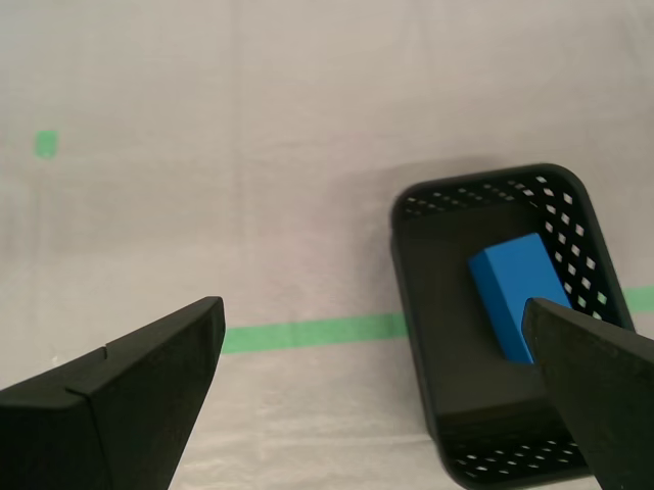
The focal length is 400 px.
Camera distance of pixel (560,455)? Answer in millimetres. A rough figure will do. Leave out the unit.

251

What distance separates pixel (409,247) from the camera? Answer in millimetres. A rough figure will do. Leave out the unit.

317

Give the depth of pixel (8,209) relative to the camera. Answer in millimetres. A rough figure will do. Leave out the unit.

336

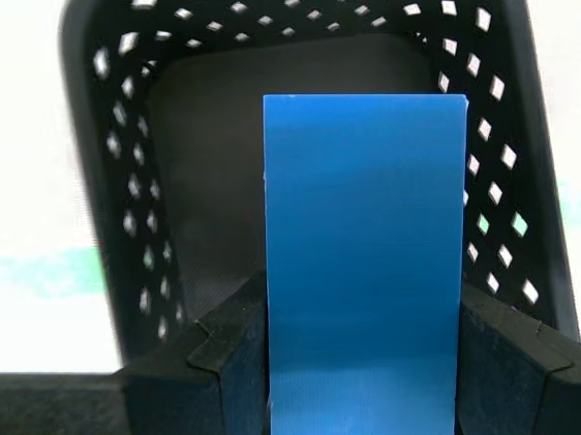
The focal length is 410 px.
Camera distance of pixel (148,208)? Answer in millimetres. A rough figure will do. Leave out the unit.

145

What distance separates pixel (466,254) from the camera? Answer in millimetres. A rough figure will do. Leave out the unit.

172

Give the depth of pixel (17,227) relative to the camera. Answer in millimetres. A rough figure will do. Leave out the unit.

163

